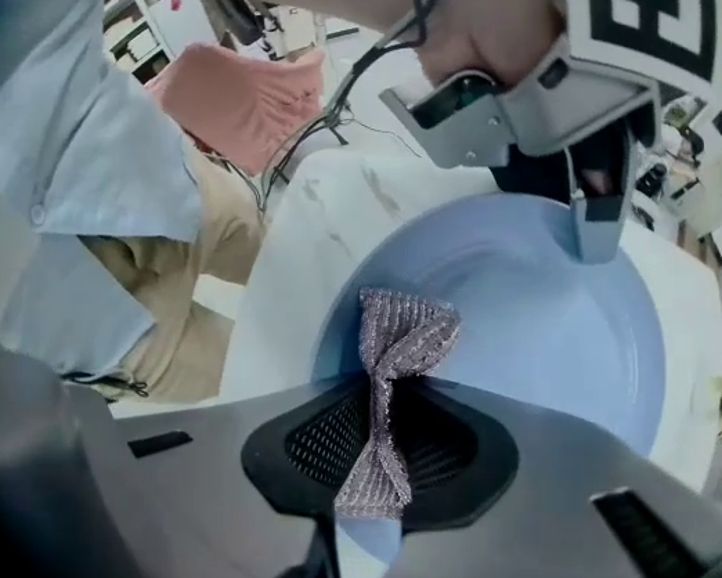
Okay, the spot at pixel 500,277 versus the spot at pixel 263,266: which one's closer to the camera? Answer in a sentence.
Measured from the camera, the closer of the spot at pixel 500,277 and the spot at pixel 263,266 is the spot at pixel 500,277.
Nearer to camera: the spot at pixel 527,270, or the spot at pixel 322,390? Answer in a sentence.
Of the spot at pixel 527,270 and the spot at pixel 322,390, the shallower in depth is the spot at pixel 322,390.
Give me the range from the camera to the spot at pixel 322,288. Answer in a sentence.
Seen from the camera, the spot at pixel 322,288 lies at a depth of 147 millimetres.
Which is the more faraway one, the spot at pixel 296,119 or the spot at pixel 476,343? Answer in a sentence.
Between the spot at pixel 296,119 and the spot at pixel 476,343, the one lying at greater depth is the spot at pixel 296,119.
What's the spatial distance between the spot at pixel 476,343 and the spot at pixel 322,390? Answer in a sentence.
In the real scene, the spot at pixel 476,343 and the spot at pixel 322,390 are separated by 99 millimetres, point to point.
What's the spatial distance between the spot at pixel 527,270 and the spot at pixel 263,266? Answer in a sentence.
The Euclidean distance from the spot at pixel 527,270 to the spot at pixel 263,266 measures 199 millimetres.
